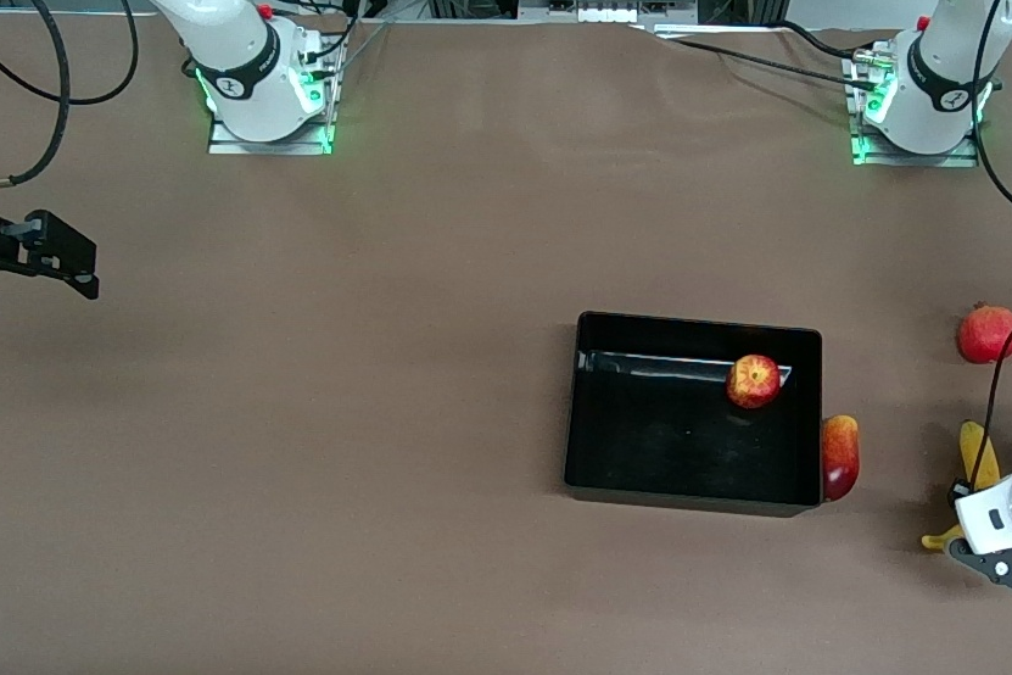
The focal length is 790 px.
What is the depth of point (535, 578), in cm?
104.3
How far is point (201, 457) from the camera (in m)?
1.098
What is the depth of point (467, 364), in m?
1.142
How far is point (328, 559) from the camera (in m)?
1.051
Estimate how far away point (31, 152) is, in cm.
125.7
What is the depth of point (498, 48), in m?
1.307
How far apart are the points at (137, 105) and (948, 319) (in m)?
1.316
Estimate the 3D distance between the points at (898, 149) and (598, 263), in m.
0.522
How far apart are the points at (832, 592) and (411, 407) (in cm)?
62.5
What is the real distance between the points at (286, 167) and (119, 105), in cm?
31.3
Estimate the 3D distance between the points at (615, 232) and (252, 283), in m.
0.550
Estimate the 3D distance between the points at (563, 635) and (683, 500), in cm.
24.1
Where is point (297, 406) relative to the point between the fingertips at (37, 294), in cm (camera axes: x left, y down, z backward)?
-7.8, 9.0, -41.9
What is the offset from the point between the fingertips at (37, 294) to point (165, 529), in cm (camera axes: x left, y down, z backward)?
7.9, 25.6, -36.1
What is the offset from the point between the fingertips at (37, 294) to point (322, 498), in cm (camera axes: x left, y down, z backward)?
-12.7, 21.6, -37.5
